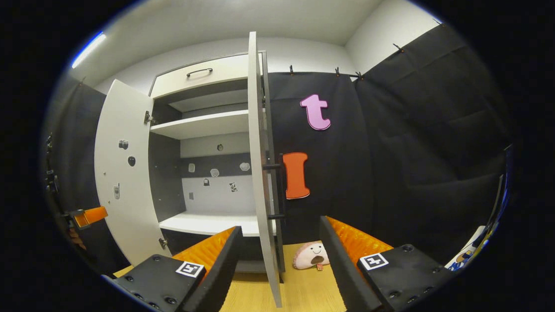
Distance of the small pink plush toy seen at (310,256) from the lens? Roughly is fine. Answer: 58cm
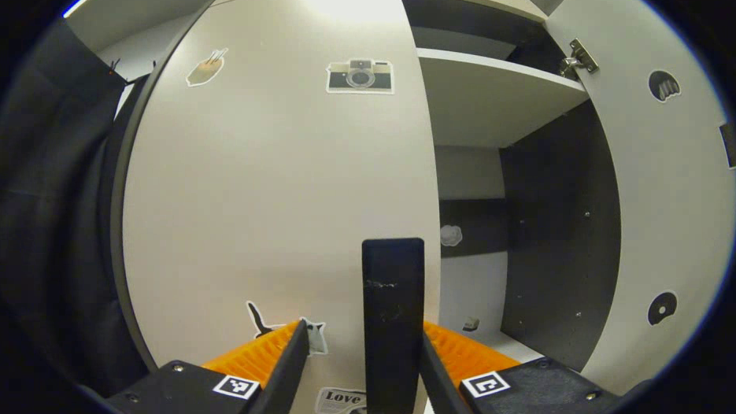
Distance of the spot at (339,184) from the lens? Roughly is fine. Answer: 15cm
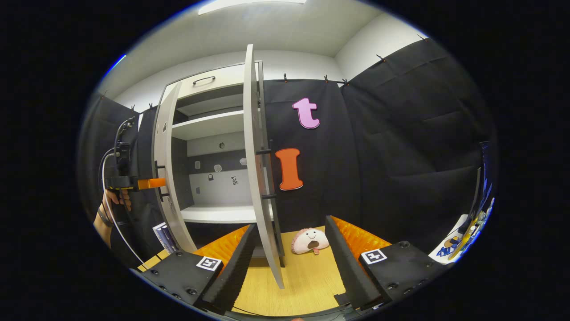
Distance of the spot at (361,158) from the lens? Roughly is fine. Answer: 90cm
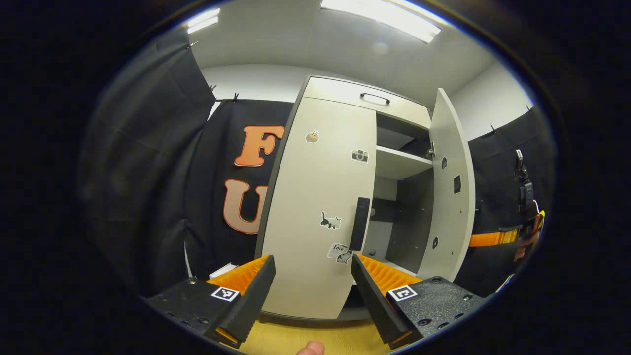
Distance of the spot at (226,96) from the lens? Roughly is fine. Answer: 98cm
